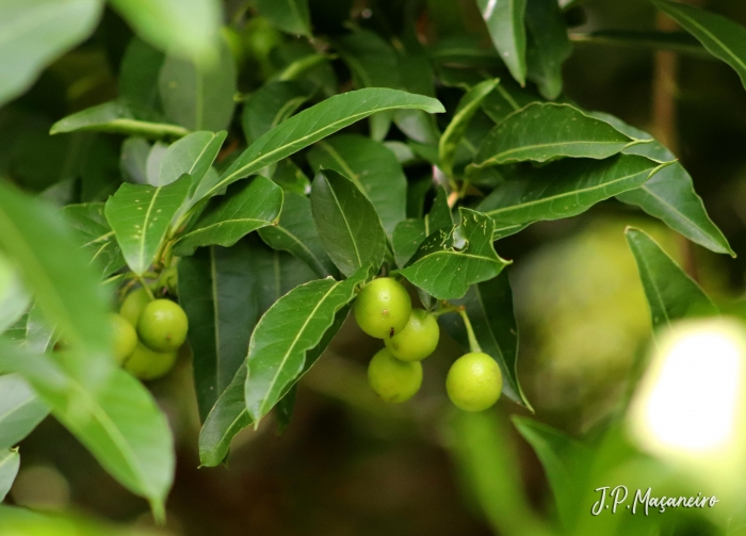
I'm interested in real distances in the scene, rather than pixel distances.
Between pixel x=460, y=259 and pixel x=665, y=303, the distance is 3.7 inches.
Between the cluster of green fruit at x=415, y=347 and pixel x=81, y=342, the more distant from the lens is the cluster of green fruit at x=415, y=347.
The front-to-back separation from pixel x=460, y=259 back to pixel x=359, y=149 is 3.2 inches.
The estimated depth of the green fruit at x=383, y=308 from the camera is 13.7 inches.
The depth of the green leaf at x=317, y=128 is 13.8 inches.
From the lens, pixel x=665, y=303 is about 15.7 inches away.
